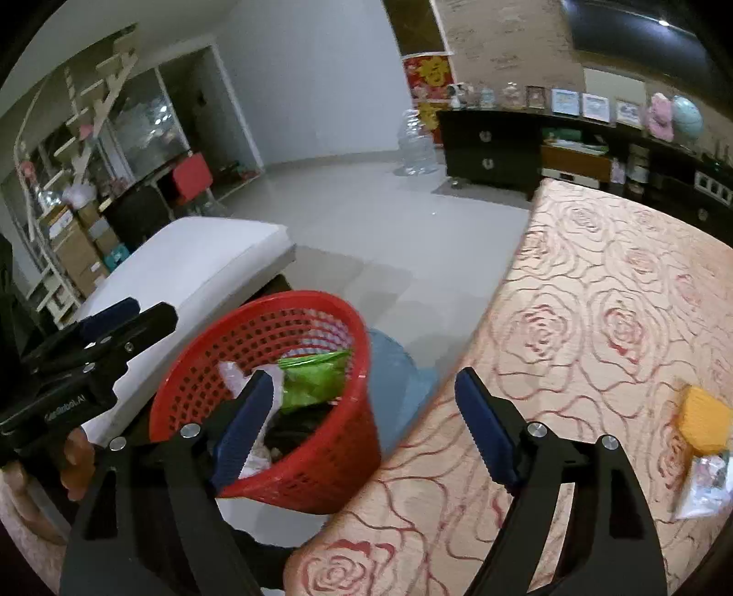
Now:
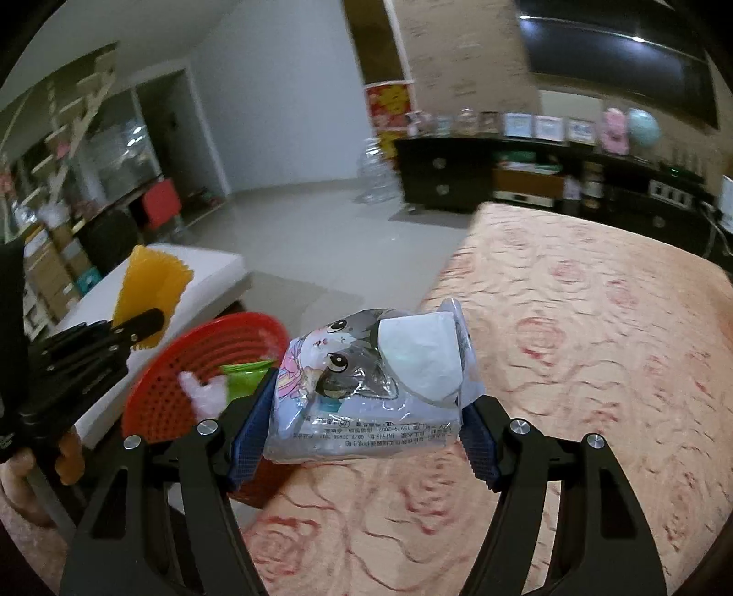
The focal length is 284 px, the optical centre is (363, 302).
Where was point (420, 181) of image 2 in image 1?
[464, 154]
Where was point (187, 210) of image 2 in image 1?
[218, 184]
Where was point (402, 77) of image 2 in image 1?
[442, 48]
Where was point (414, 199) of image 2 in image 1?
[457, 173]
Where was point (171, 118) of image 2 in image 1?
[198, 95]
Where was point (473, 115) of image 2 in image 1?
[519, 89]
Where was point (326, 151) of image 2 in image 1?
[363, 123]
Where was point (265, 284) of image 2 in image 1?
[306, 257]
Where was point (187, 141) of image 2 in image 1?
[216, 116]
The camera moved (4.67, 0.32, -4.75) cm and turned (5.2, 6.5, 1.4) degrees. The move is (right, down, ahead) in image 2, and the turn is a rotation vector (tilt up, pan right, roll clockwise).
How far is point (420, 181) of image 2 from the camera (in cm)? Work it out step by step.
In image 1: (464, 154)
Lens distortion: too large to triangulate
Depth by eye ≈ 134.5 cm
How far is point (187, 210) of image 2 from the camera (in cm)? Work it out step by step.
In image 1: (218, 184)
Lens distortion: too large to triangulate
Depth by eye ≈ 343.2 cm
